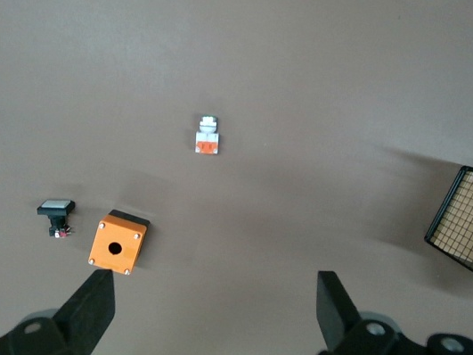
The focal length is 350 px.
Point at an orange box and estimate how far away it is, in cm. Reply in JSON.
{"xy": [120, 234], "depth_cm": 55.5}
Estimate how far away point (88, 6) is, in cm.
55.4
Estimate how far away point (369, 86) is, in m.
0.601
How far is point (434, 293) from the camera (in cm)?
67.0
